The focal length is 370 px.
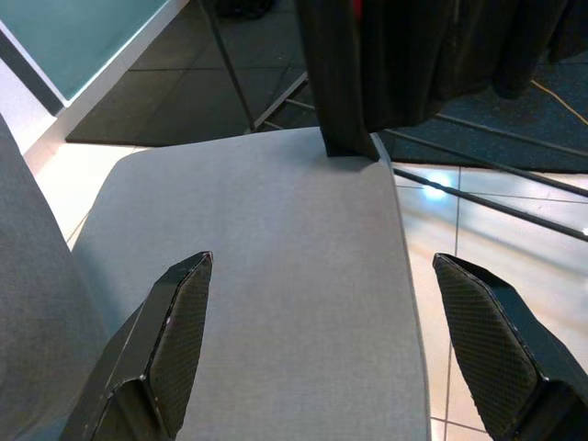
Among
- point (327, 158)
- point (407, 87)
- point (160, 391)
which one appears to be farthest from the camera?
point (327, 158)

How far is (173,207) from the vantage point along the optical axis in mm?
628

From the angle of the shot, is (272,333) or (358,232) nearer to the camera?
(272,333)

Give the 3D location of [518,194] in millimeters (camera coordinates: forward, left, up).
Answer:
(947, -578, 53)

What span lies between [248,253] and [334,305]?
14.8 centimetres

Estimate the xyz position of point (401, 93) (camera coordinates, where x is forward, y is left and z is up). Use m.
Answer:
(0.515, -0.151, 0.170)

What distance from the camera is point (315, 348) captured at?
424 mm

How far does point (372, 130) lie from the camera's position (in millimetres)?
580

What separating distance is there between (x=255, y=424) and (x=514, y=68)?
22.92 inches

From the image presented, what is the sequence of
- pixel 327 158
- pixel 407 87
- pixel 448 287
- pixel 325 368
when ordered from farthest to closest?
1. pixel 327 158
2. pixel 407 87
3. pixel 325 368
4. pixel 448 287

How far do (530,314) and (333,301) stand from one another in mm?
404

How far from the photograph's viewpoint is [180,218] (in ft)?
1.988

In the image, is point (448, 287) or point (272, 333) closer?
point (448, 287)

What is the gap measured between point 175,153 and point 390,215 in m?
0.430

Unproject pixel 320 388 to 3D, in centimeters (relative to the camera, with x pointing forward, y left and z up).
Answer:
(39.4, -2.8, -18.4)

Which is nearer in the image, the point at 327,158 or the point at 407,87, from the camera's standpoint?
the point at 407,87

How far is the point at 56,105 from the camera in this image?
4.721 ft

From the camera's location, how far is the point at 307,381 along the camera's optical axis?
1.315 ft

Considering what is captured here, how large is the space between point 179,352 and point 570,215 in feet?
3.474

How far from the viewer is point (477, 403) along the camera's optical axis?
0.286 ft

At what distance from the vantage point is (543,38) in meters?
0.503

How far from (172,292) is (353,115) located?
1.592ft

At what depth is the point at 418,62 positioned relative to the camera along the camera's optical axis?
47.9cm
